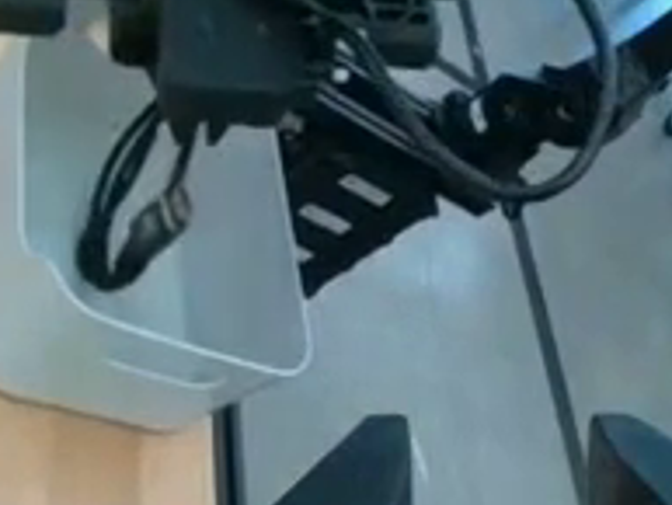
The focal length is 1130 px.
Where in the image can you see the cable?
[130,221]

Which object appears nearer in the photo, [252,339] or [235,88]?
[235,88]

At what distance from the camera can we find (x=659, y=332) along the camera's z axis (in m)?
3.183

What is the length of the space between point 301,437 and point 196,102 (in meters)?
1.557

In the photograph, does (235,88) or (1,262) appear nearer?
(235,88)

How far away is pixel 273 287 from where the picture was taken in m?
0.559

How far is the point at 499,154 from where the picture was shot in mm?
858

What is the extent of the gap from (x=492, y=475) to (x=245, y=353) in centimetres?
175.6

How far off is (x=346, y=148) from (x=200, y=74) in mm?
425

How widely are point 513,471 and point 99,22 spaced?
1.867 metres

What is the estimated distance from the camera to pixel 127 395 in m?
0.509

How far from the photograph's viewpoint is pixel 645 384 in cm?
293.0

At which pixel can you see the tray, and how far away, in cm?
(40, 262), 45.3 cm

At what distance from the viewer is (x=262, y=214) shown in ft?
1.922

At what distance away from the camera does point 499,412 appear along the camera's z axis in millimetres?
2373

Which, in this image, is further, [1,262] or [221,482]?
[221,482]

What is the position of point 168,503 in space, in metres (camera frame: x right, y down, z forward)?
(-0.078, 0.118, 0.532)

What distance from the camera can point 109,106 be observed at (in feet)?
2.038

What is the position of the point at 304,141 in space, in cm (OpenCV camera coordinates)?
(-2.1, -7.8, 79.4)
